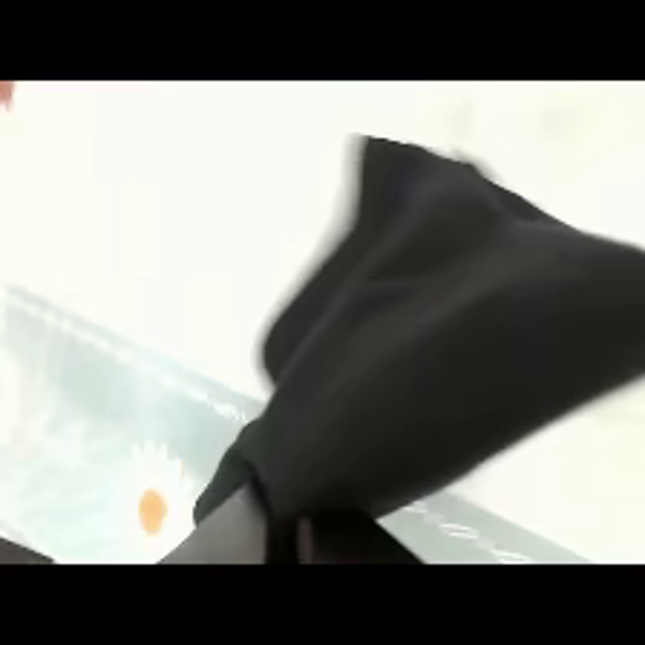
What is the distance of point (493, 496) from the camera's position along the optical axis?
0.39m

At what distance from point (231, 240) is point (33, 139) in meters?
0.35

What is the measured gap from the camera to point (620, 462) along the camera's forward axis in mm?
343

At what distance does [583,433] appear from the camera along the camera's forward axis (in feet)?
1.17

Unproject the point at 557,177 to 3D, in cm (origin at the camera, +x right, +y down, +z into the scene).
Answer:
(15.0, -9.9, 35.9)

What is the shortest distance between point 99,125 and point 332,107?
29.7 cm

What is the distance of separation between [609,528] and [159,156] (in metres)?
0.46

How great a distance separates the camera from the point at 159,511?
1.929 feet

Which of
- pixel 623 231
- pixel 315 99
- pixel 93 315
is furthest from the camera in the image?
pixel 93 315

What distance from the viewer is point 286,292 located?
48.7 cm

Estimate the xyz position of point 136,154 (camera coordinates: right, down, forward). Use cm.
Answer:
(-13.3, -19.0, 61.5)

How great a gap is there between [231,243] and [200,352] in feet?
0.31

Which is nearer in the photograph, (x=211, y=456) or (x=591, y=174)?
(x=591, y=174)

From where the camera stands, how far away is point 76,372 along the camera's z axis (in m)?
0.68

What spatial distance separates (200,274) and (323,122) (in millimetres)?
161

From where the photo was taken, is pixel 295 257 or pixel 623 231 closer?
pixel 623 231

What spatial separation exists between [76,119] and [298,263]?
353 mm

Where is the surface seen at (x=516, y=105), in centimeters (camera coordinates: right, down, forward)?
(13.3, -14.3, 37.3)

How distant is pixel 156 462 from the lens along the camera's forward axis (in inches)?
23.31

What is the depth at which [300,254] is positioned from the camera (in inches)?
18.84

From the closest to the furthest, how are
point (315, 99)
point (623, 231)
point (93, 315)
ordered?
point (623, 231), point (315, 99), point (93, 315)

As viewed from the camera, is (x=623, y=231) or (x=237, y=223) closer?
(x=623, y=231)

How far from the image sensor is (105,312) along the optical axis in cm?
64.4
